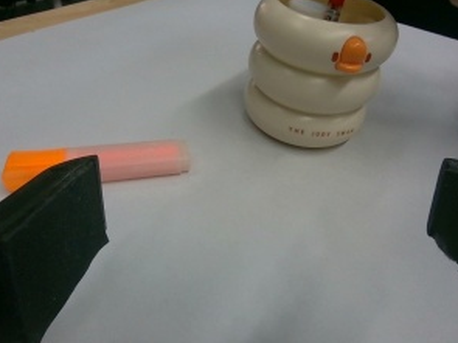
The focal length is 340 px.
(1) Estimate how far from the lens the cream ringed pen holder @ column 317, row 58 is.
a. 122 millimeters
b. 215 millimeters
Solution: b
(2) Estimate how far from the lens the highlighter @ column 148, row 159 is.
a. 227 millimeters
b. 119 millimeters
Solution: a
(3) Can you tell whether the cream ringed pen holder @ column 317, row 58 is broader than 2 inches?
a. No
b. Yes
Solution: b
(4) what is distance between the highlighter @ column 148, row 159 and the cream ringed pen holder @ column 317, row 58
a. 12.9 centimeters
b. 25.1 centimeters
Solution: a
